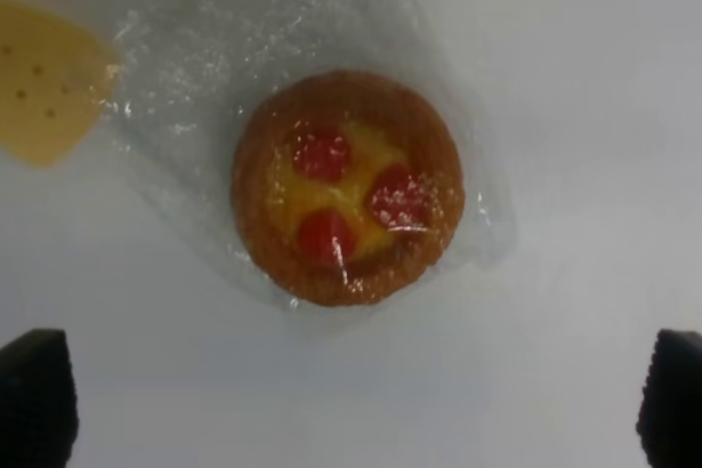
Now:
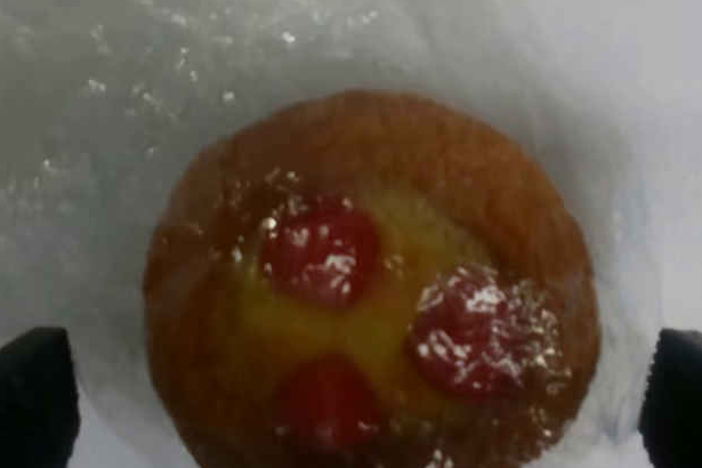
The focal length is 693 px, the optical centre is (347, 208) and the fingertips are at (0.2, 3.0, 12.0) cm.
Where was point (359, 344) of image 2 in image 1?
[342, 205]
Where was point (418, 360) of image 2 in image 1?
[371, 212]
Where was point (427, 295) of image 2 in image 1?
[376, 179]
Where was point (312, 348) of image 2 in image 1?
[317, 206]
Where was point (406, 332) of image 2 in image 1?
[365, 198]
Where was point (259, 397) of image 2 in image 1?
[290, 232]
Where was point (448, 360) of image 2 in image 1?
[386, 212]
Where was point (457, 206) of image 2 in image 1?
[392, 134]
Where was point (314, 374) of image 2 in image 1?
[319, 219]
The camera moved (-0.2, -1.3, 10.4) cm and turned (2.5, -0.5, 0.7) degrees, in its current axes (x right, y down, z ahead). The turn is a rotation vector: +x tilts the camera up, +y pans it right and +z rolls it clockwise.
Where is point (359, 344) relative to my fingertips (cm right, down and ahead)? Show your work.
Match in image 1: (342, 205)
Lens distortion: small
Without the rotation = (342, 205) rotated by (-2.5, 0.5, -0.7) degrees = (348, 235)
Shift in y = 235 − 344 = -109 px
Pixels from centre = 235 − 208 = 27 px
Depth = (focal length × move down − pixels from centre × move ahead) ÷ shift = (693 × (-1.3) − 27 × 10.4) ÷ (-109) = (-900.9 − 280.8) ÷ (-109) = -1181.7 ÷ (-109) = 10.8 cm
Right of the camera = (x − centre x) × depth ÷ focal length = (359 − 347) × 10.8 ÷ 693 = 0.2 cm
Down from the camera = (y − centre y) × depth ÷ focal length = (344 − 208) × 10.8 ÷ 693 = 2.1 cm
Offset = (right, down, depth) − fingertips = (0.2, 2.1, 10.8) − (0.2, 3.0, 12.0) = (0.0, -0.9, -1.2) cm
Between the fingers? maybe
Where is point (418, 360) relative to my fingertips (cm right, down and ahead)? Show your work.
Match in image 1: (371, 212)
Lens distortion: small
Without the rotation = (371, 212) rotated by (-2.5, 0.5, -0.7) degrees = (377, 242)
Shift in y = 242 − 360 = -118 px
Pixels from centre = 242 − 208 = 34 px
Depth = (focal length × move down − pixels from centre × move ahead) ÷ shift = (693 × (-1.3) − 34 × 10.4) ÷ (-118) = (-900.9 − 353.6) ÷ (-118) = -1254.5 ÷ (-118) = 10.6 cm
Right of the camera = (x − centre x) × depth ÷ focal length = (418 − 347) × 10.6 ÷ 693 = 1.1 cm
Down from the camera = (y − centre y) × depth ÷ focal length = (360 − 208) × 10.6 ÷ 693 = 2.3 cm
Offset = (right, down, depth) − fingertips = (1.1, 2.3, 10.6) − (0.2, 3.0, 12.0) = (0.9, -0.7, -1.4) cm
Between the fingers? maybe
